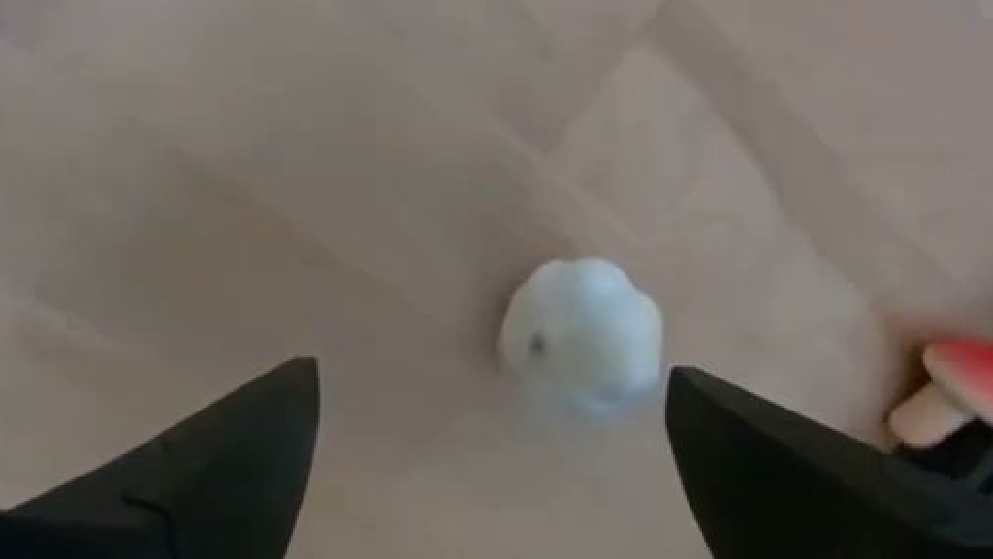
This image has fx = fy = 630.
* **the red-capped mushroom located at (966,393) distance along gripper axis:** 5.8 centimetres
* **axial distance tip to the white garlic bulb located at (580,336):** 4.1 centimetres
* **pre-approach gripper alignment for the red-capped mushroom located at (966,393):** right by 13.8 centimetres; down by 3.6 centimetres
